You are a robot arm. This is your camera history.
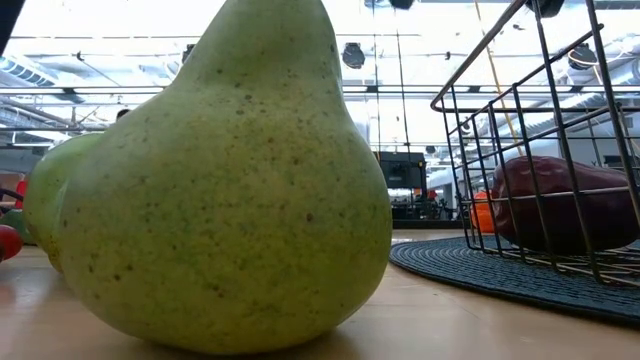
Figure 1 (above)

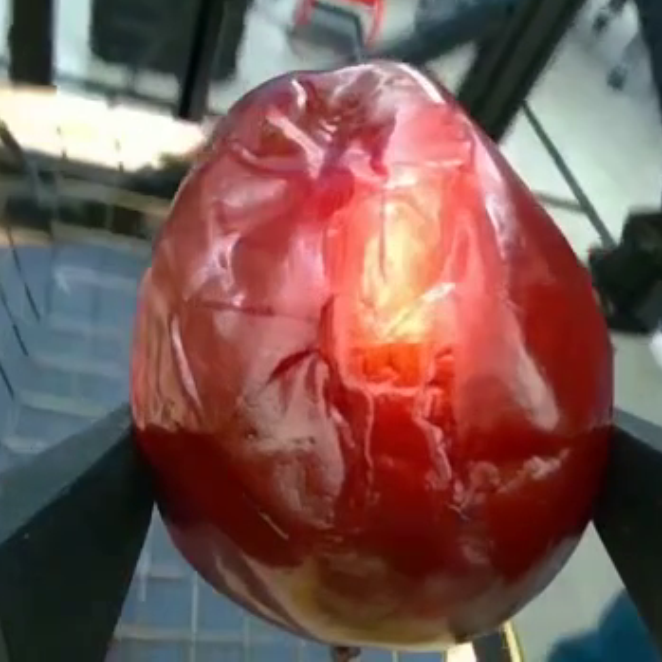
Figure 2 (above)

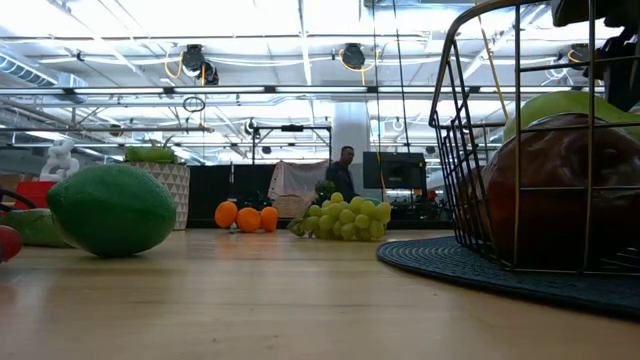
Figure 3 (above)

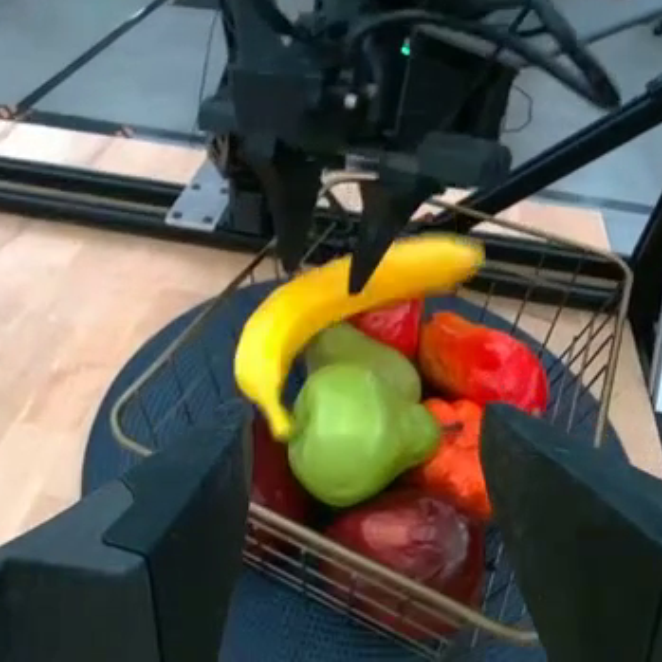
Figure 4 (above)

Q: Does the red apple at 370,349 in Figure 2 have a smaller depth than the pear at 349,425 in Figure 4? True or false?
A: True.
